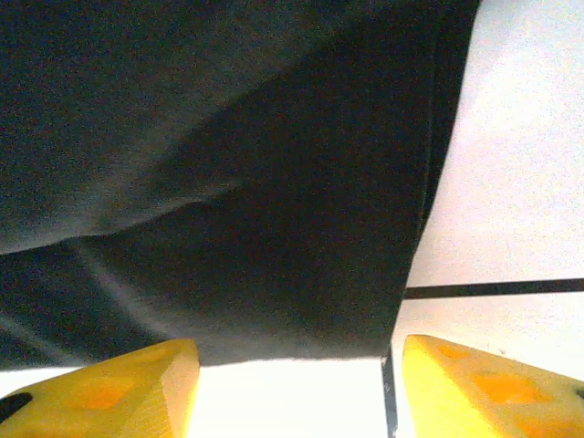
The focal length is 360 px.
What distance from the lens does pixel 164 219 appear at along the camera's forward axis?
12.8cm

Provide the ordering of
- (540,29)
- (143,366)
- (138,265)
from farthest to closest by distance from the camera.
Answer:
(138,265) → (540,29) → (143,366)

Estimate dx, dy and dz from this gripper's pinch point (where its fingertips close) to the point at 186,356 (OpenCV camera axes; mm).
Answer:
(-27, -3, -8)

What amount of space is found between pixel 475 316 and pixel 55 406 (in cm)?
11.0

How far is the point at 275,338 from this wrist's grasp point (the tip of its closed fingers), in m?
0.033

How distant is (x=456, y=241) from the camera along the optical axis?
11.2cm

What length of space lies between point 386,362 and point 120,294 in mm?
98

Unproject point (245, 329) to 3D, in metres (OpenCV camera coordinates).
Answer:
(-0.016, 0.037, 0.125)

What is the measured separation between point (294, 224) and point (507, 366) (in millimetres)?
71

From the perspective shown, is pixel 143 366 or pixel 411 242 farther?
pixel 411 242

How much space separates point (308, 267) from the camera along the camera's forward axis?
12.0cm

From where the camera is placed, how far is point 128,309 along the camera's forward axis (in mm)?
134

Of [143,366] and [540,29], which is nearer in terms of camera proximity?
[143,366]

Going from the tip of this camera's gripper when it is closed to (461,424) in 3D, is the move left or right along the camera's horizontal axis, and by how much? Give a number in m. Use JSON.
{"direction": "right", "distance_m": 0.027}

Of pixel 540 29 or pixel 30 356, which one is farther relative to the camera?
pixel 30 356

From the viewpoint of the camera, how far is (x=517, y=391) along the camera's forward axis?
69 mm

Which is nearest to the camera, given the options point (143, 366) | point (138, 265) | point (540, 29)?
point (143, 366)

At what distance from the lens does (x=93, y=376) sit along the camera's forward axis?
7.0 centimetres

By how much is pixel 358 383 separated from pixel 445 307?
0.039 meters

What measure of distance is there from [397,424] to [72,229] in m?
0.131

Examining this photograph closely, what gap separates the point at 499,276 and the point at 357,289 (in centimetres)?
4.4

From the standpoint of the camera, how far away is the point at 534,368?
7.0 cm

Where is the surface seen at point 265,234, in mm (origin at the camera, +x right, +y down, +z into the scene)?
(-9, 4, 122)

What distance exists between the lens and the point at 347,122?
11.2 cm

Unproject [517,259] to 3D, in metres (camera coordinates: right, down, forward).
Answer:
(0.069, 0.011, 0.109)

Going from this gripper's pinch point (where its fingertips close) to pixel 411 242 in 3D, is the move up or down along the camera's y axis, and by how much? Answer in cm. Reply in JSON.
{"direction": "up", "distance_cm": 2.8}

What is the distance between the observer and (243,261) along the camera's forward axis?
12.5cm
